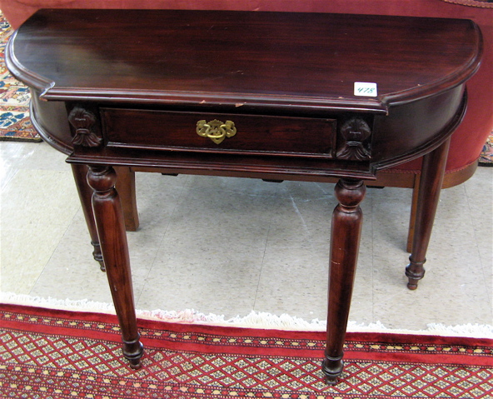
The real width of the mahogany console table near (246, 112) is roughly 96 centimetres.
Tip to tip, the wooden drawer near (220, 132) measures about 51 centimetres.
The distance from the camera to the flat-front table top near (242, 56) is 213 centimetres.
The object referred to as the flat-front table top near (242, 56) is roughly 107 centimetres long.
